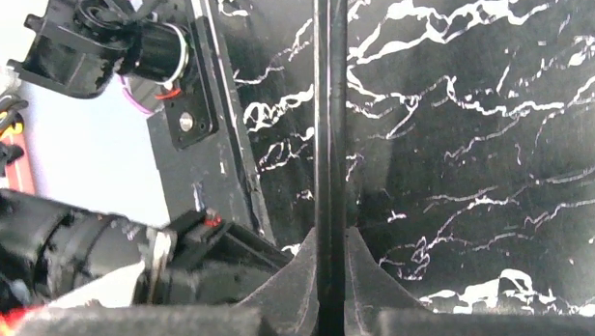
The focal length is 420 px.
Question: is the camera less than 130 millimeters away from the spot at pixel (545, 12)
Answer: no

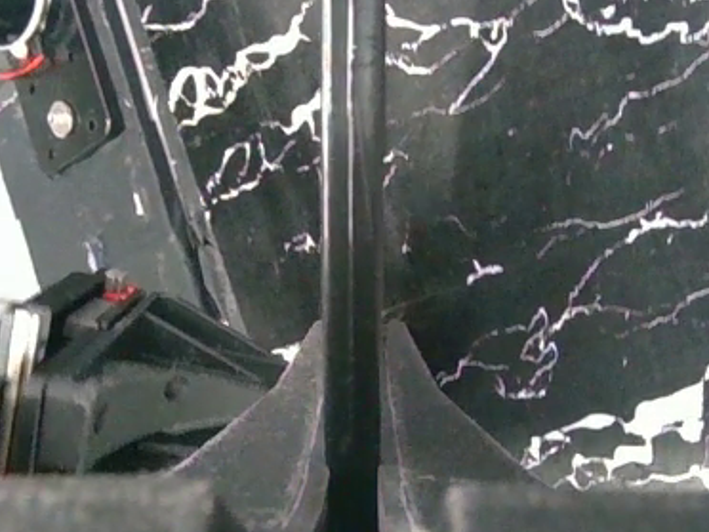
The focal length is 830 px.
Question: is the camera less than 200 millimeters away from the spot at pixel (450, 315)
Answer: no

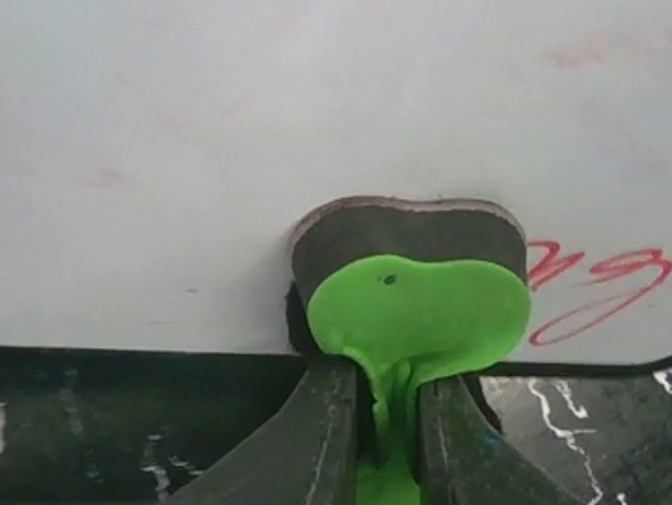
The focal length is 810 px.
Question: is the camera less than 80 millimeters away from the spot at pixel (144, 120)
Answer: no

